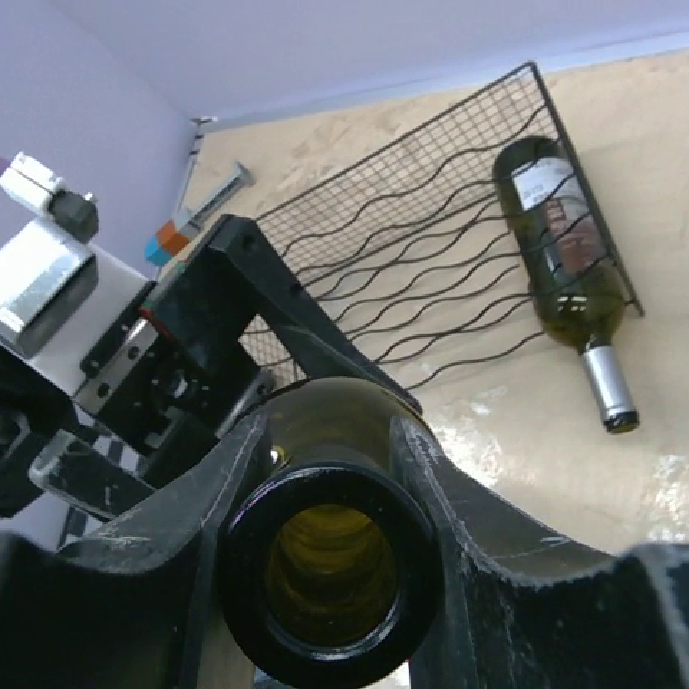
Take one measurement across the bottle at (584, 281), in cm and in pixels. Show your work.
Real size: about 7.2 cm
Opposite edges: (533, 299), (616, 271)
Apparent size = sqrt((616 - 533)^2 + (299 - 271)^2) = 88 px
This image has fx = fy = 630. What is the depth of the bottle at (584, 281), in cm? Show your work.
Depth = focal length * real size / apparent size = 630 * 7.2 / 88 = 51.5 cm
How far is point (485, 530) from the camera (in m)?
0.081
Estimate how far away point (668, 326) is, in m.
0.551
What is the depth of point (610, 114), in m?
0.644
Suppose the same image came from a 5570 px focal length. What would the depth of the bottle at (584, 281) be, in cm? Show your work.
Depth = focal length * real size / apparent size = 5570 * 7.2 / 88 = 455.7 cm
